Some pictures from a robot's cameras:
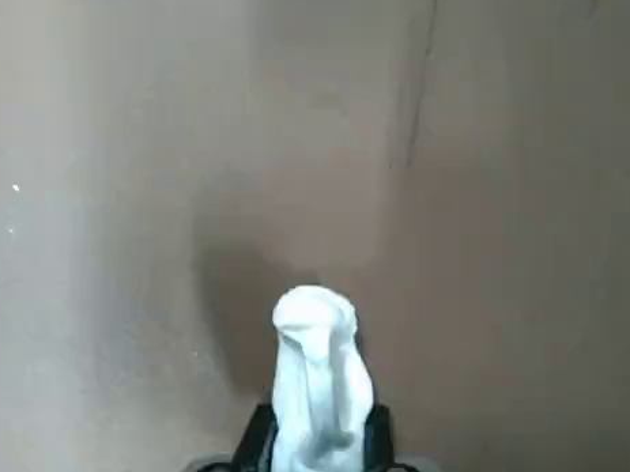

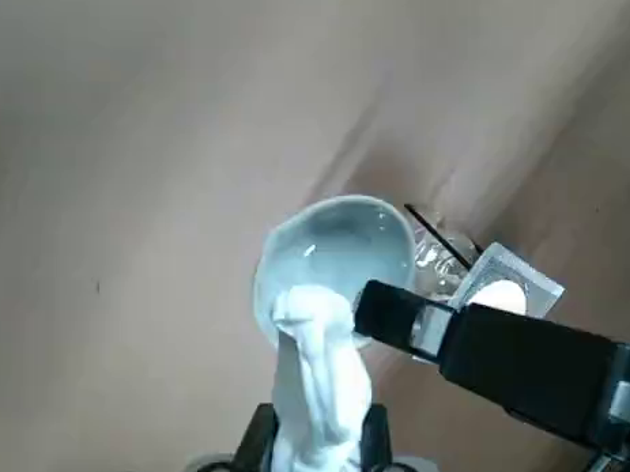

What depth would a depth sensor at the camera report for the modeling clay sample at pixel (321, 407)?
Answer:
5.2 inches.
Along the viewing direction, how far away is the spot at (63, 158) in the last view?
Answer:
15.9 inches.
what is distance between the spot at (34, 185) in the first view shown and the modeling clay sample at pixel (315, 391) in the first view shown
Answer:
3.7 inches.
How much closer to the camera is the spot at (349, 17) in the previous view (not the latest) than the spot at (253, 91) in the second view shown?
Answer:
11.8 inches.
